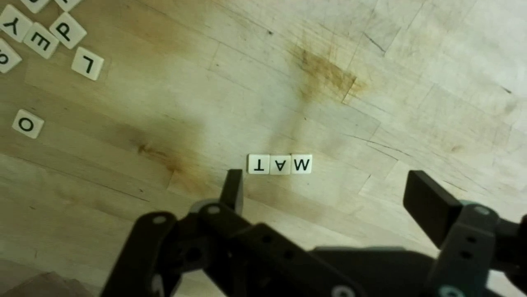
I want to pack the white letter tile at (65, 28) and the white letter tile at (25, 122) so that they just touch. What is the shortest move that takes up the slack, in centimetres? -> 6.4
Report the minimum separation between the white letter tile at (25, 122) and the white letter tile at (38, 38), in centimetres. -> 4.9
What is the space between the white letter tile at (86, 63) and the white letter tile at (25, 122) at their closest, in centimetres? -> 5.3
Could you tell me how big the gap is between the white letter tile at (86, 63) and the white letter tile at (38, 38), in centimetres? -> 1.3
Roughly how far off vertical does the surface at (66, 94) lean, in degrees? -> 90
